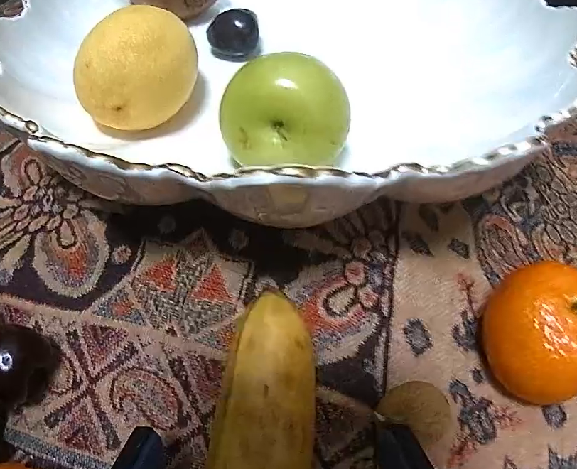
If you measured from the camera, would the small brown fruit @ [415, 410] or the dark plum @ [233, 34] be closer?
The small brown fruit.
Which would the camera see as farther away: the mandarin @ [548, 331] or the patterned cloth @ [136, 313]?
The patterned cloth.
Looking at this photo, is the green apple @ [286, 109] or the white scalloped bowl @ [441, 28] farther from where the picture was taken?
The white scalloped bowl.
Guess how far the banana @ [259, 446] is from the lens.
~103 millimeters.
Could you estimate how far the lemon @ [136, 66] is from the camera?
~155 millimeters.
Now find how far pixel [374, 322] is from the lemon @ [136, 66].
~131 millimeters.
Please tell me the depth of pixel [298, 154] as seen from the camera.
~149 millimeters.
Under 100 millimeters from the camera, pixel [517, 110]? (Y/N)
N.
